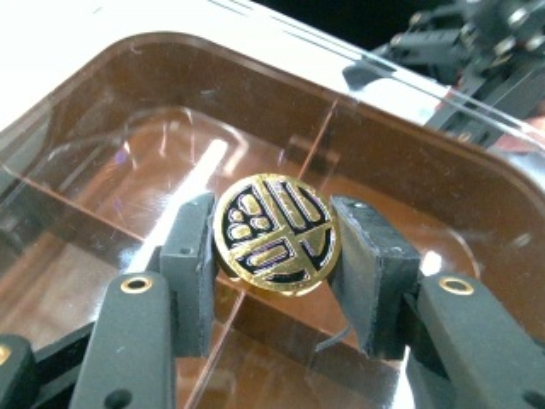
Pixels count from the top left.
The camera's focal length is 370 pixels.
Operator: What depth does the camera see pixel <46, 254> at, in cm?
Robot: 18.3
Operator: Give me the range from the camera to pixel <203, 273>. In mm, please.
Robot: 77
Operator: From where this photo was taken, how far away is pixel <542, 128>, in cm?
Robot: 25.8
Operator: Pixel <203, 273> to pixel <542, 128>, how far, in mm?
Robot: 271
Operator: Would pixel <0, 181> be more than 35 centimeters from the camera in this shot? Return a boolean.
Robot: False
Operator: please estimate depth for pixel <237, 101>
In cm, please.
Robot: 23.0
